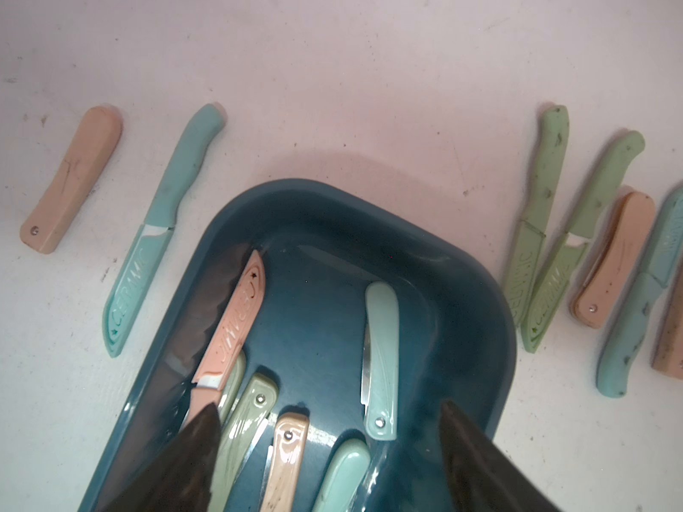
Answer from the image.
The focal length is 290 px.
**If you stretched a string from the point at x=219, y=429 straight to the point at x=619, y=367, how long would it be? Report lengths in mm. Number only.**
266

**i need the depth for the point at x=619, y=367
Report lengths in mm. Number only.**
210

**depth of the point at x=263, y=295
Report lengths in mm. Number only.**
189

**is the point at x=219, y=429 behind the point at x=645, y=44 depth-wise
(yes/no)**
No

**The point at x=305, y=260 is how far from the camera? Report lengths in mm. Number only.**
202

